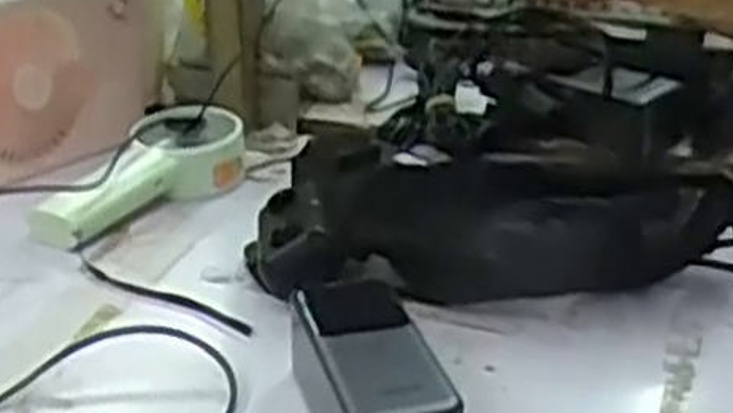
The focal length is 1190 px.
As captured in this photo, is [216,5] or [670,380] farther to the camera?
[216,5]

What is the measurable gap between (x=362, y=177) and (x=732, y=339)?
0.880 ft

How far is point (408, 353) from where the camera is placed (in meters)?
0.552

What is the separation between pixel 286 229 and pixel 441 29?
48.8cm

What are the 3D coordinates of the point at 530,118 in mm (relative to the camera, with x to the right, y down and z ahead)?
(126, -68, 925)

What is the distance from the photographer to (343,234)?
68.1 cm

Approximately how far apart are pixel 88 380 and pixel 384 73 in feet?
1.585

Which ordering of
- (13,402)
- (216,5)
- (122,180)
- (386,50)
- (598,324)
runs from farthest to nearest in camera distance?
(386,50) > (216,5) > (122,180) > (598,324) > (13,402)

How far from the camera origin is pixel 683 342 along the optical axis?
0.671 m

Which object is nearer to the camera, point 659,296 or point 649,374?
point 649,374

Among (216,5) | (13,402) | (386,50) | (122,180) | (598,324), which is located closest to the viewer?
(13,402)

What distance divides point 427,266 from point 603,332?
0.348ft

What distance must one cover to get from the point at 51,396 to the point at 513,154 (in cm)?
45.6

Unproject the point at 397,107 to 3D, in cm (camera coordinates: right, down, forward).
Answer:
(2.5, -8.1, 97.5)

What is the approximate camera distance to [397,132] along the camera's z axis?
3.093ft

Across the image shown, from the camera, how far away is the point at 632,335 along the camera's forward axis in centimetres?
67.3

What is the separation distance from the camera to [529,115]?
922 millimetres

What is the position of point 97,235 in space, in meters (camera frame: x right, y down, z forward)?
(-0.172, 0.019, 0.756)

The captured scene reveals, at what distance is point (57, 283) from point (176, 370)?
0.138 metres

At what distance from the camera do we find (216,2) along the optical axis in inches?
34.91

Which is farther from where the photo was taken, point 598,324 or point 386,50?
point 386,50

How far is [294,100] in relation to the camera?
95.5 centimetres

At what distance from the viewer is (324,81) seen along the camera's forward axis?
97.7cm
